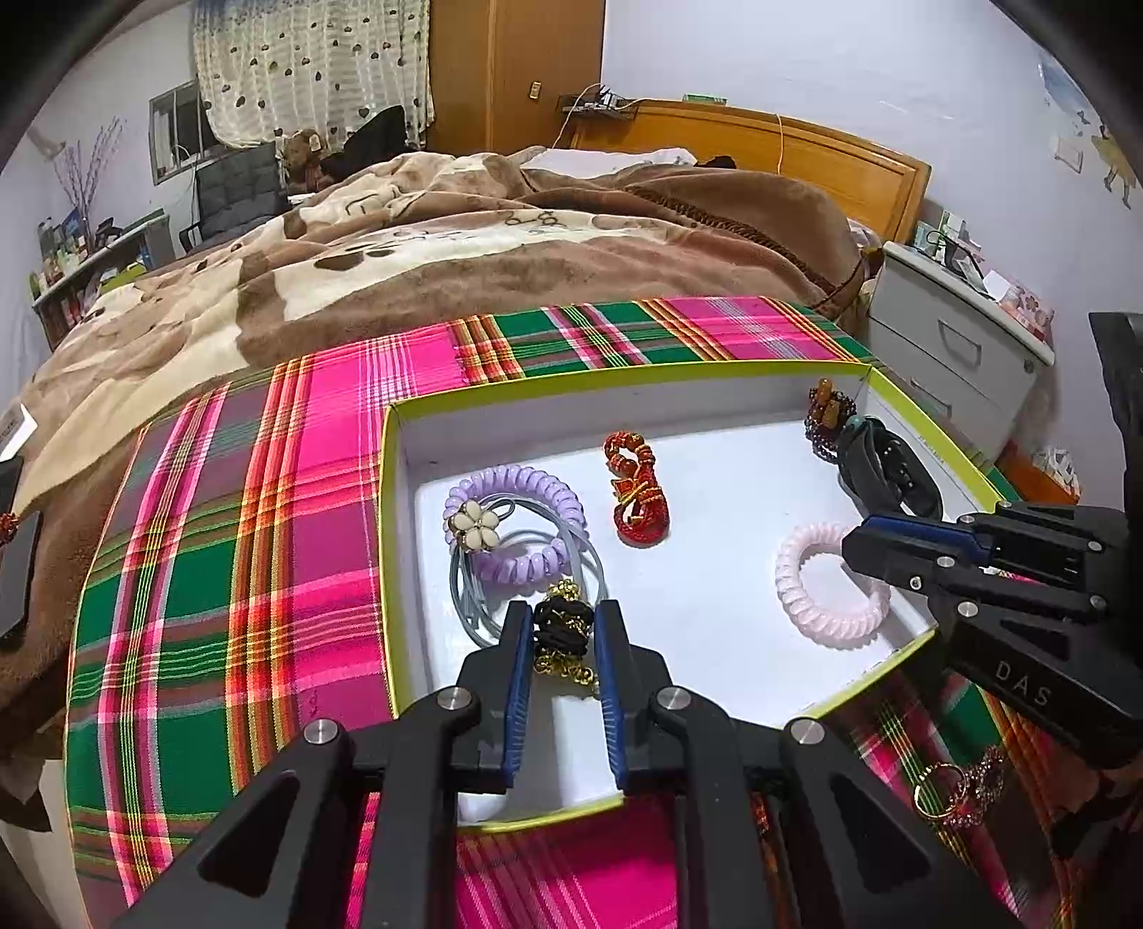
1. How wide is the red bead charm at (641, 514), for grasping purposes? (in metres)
0.017 m
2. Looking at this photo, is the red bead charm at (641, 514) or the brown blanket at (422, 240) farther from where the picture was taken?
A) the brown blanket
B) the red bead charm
A) the brown blanket
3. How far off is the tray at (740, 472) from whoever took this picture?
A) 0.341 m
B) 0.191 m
B) 0.191 m
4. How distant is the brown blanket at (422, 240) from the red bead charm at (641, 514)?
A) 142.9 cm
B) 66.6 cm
B) 66.6 cm
